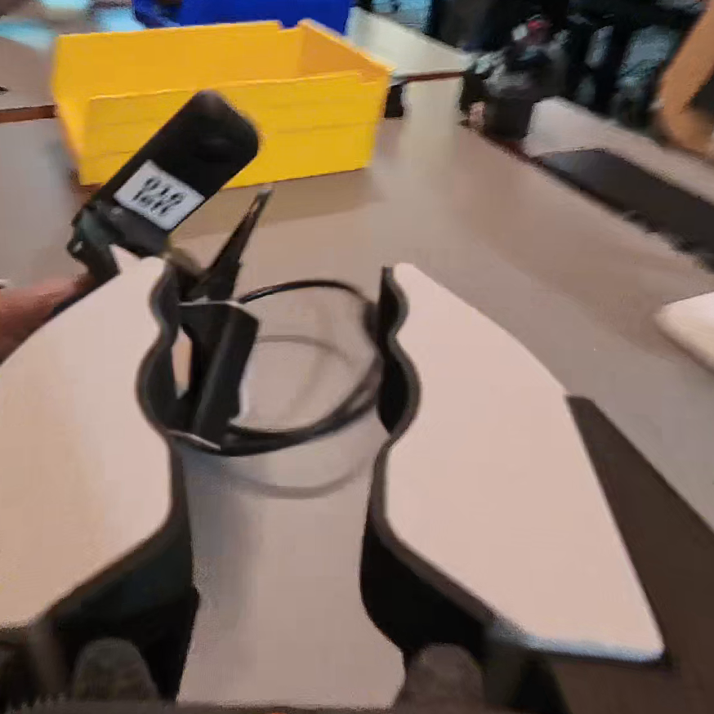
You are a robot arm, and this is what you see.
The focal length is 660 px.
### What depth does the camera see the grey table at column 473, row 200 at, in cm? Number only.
63

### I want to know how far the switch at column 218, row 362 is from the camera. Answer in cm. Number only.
26

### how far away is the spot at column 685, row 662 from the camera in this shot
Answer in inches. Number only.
3

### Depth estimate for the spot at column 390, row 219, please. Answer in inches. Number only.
23

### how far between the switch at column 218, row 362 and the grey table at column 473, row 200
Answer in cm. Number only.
43

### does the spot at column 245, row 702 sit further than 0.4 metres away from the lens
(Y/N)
N

